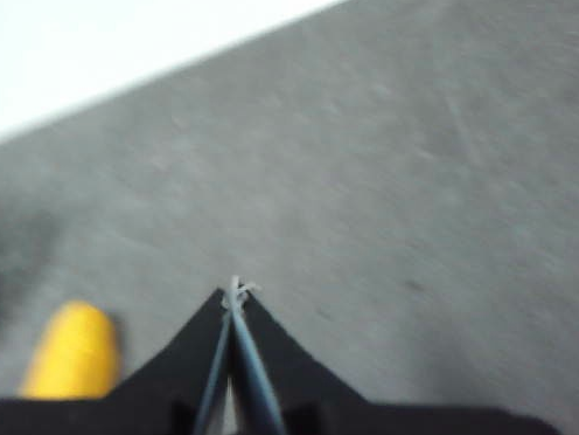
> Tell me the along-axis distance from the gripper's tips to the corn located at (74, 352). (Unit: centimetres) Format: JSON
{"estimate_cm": 15.3}
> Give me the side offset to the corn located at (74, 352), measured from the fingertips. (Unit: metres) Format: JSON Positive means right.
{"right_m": -0.097}
